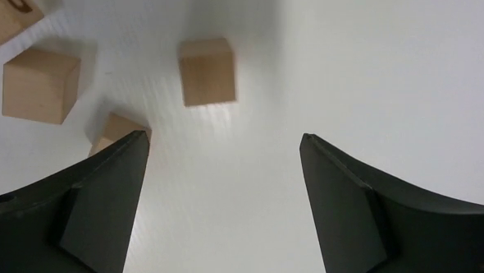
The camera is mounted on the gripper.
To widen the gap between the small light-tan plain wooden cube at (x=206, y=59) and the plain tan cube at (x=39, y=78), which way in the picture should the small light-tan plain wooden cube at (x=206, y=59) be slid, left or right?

right

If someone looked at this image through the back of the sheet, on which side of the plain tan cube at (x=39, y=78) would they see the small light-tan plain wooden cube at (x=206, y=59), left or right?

left

